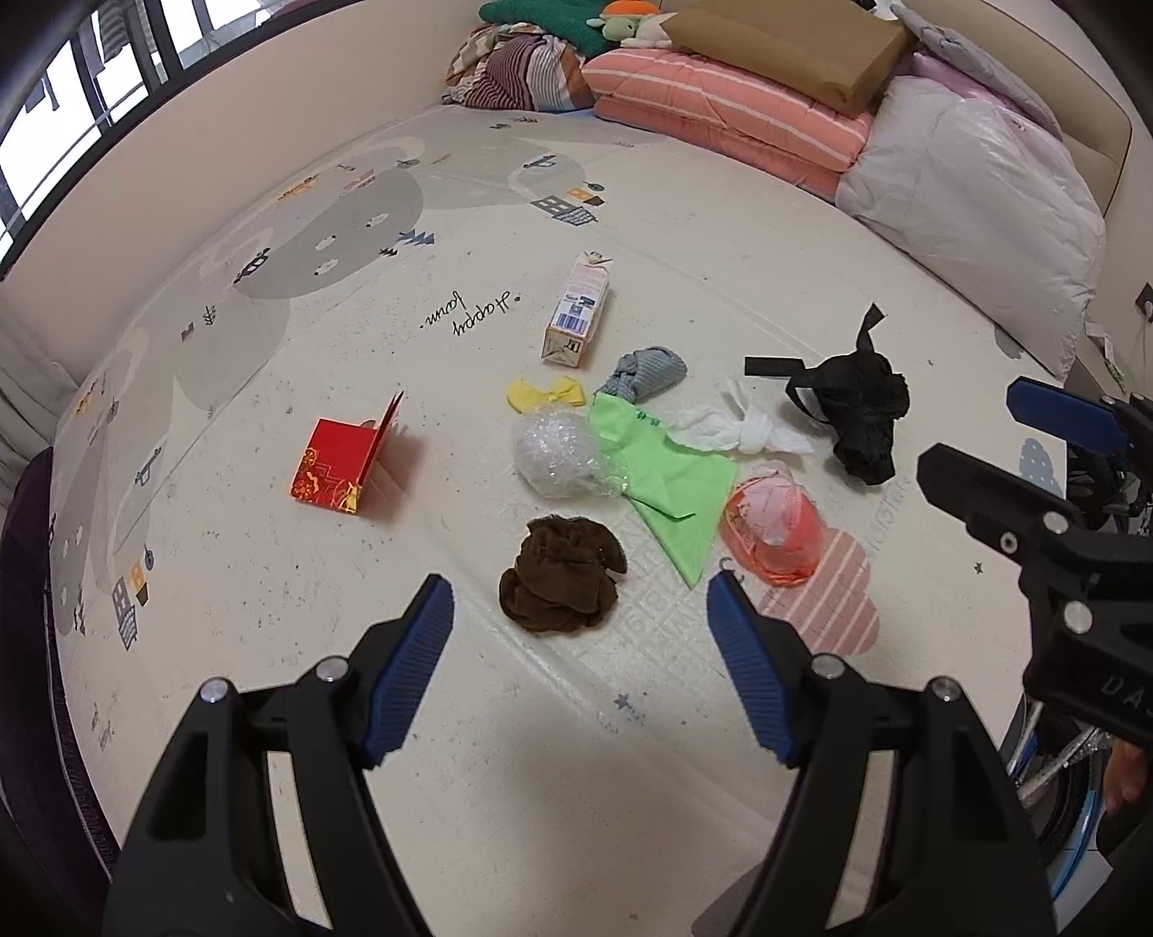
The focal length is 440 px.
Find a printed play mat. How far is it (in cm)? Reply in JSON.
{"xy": [359, 303], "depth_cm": 47.5}
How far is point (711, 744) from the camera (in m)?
0.261
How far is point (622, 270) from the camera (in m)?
0.475
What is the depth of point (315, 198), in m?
0.713
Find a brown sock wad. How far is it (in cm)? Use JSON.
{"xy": [563, 576], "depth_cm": 26.4}
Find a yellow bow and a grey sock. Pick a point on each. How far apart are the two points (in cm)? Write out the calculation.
Yellow bow: at (545, 395), depth ≈ 39.5 cm
Grey sock: at (644, 373), depth ≈ 37.0 cm
Gap across the image ≈ 8.8 cm
Depth gap = 39.5 − 37.0 = 2.5 cm
Distance = √(gap across the image² + depth gap²) = √(8.8² + 2.5²) = 9.1 cm
